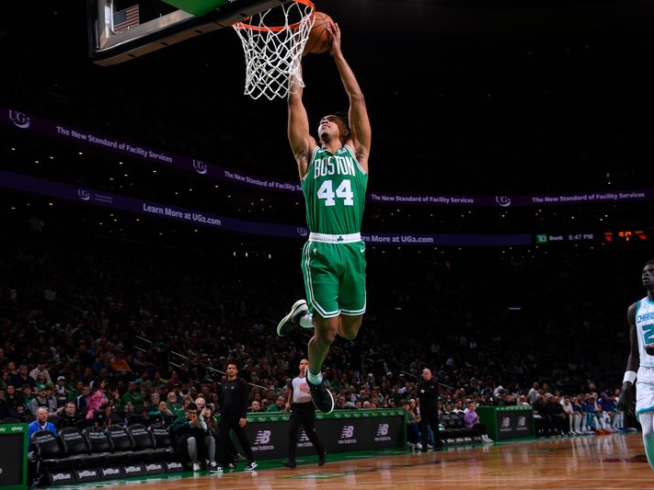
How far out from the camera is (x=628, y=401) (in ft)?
22.0

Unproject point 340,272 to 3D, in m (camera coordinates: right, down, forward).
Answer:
(0.10, 0.19, 5.41)

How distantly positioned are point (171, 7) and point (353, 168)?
231 centimetres

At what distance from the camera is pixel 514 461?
39.2 ft

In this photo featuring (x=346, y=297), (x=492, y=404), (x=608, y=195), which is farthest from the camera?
(x=608, y=195)

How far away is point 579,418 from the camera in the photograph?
23415mm

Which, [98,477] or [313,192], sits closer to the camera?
[313,192]

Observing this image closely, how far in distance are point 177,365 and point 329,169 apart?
51.4ft

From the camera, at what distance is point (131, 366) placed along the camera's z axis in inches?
736

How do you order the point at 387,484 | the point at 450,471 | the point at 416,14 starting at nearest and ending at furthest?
the point at 387,484 < the point at 450,471 < the point at 416,14

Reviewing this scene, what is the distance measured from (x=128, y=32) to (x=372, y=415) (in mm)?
11698

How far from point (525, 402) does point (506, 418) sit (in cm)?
250

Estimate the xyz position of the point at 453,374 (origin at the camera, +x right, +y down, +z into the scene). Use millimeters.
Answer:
(4515, 4613, 27518)

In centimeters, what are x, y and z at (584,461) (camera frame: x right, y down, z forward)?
(381, 321, 1144)

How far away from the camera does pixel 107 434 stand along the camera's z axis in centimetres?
1187

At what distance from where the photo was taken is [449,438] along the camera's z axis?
18882 millimetres

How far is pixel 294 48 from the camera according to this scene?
18.8ft

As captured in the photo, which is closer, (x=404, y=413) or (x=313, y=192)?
(x=313, y=192)

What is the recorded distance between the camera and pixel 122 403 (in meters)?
15.1

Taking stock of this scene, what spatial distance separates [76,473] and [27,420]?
1.99 m

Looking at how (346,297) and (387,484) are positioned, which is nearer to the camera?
(346,297)

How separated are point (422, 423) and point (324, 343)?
38.6ft

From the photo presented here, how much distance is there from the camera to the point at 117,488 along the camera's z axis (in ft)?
32.5
